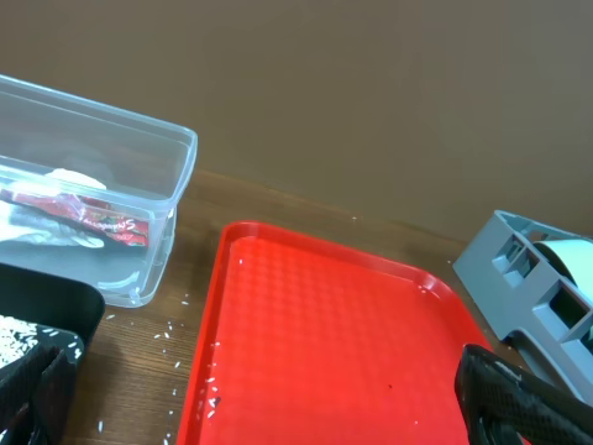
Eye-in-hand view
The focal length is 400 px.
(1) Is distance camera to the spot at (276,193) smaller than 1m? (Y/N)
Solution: Y
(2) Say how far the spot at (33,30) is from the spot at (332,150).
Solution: Roughly 0.438m
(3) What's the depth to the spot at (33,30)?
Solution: Roughly 0.494m
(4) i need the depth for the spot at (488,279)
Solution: Roughly 0.533m
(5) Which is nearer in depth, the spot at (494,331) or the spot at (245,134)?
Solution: The spot at (494,331)
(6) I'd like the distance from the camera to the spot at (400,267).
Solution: Roughly 0.524m
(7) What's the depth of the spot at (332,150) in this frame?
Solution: Roughly 0.616m
